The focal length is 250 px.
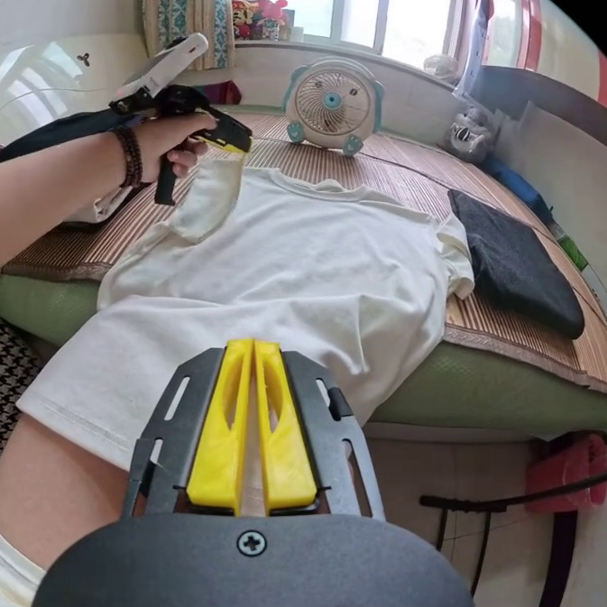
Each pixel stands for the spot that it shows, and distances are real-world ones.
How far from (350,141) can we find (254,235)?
1.796 ft

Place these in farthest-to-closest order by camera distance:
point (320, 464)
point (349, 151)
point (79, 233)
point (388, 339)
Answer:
point (349, 151) → point (79, 233) → point (388, 339) → point (320, 464)

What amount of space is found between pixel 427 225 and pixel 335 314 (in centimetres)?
36.1

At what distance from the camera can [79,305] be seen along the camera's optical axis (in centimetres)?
27.4

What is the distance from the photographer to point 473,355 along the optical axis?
0.997ft

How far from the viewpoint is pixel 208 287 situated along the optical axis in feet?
0.972

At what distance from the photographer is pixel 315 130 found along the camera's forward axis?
0.695m

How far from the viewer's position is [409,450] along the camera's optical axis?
2.176 ft

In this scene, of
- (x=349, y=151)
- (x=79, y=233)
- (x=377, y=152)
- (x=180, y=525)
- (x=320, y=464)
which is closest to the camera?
(x=180, y=525)

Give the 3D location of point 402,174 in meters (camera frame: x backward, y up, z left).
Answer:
(-0.697, 0.389, -0.302)

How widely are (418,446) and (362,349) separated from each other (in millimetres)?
642

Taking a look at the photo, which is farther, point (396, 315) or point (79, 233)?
point (79, 233)

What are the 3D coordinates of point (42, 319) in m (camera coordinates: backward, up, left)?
(-0.270, -0.004, 0.421)

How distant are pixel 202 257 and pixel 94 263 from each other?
0.175 metres

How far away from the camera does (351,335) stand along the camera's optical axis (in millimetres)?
265

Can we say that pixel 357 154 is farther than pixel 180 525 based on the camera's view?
Yes

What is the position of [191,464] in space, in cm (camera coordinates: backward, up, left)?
(-5.5, -4.3, 3.0)

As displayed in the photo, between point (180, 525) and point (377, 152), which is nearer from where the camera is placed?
point (180, 525)

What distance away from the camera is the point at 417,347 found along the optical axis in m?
0.288

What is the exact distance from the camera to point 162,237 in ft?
1.104

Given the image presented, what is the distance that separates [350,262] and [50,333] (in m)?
0.492

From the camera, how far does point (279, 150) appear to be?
2.204 feet

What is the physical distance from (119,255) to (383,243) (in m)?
0.413
